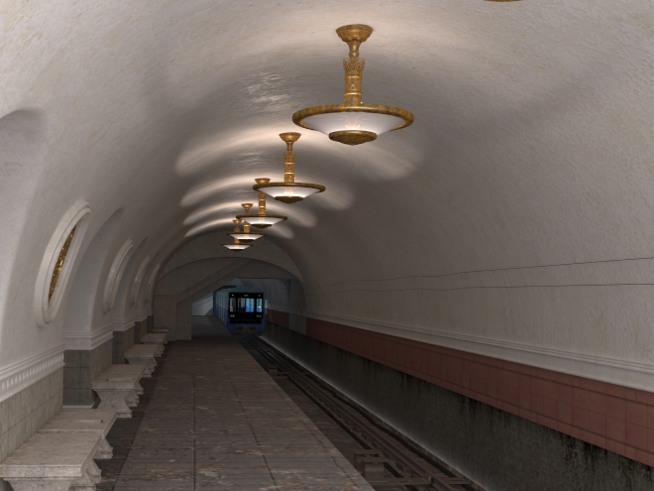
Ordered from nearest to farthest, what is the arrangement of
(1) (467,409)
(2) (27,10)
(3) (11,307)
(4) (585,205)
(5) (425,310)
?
1. (2) (27,10)
2. (3) (11,307)
3. (4) (585,205)
4. (1) (467,409)
5. (5) (425,310)

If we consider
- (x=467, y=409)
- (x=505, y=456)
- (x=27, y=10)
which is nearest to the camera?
(x=27, y=10)

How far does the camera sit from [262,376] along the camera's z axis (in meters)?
19.0

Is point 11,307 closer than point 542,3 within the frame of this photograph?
No

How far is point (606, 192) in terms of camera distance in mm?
8040

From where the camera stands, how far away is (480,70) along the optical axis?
782 centimetres

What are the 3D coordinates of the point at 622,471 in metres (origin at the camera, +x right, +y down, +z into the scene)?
(2.93, 2.24, 8.73)

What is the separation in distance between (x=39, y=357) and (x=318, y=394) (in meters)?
16.5

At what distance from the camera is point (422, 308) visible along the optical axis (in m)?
15.9

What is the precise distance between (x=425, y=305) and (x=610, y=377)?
6.94m

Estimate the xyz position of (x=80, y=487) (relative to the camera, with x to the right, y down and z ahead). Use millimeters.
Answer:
(-2186, 2146, 7643)

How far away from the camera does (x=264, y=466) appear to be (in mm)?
9078

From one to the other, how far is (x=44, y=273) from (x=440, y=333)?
8595 millimetres

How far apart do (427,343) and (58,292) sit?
856cm

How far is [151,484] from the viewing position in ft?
26.6

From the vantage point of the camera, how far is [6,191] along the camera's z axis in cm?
601

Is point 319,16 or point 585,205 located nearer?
point 319,16

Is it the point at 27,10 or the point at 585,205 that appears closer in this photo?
the point at 27,10

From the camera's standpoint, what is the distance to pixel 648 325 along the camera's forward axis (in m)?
8.09

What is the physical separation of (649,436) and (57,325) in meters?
5.95

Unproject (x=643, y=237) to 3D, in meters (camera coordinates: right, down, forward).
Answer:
(2.77, -0.06, 7.80)

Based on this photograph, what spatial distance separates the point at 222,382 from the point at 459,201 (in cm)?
780

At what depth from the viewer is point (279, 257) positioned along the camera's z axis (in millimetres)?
31374
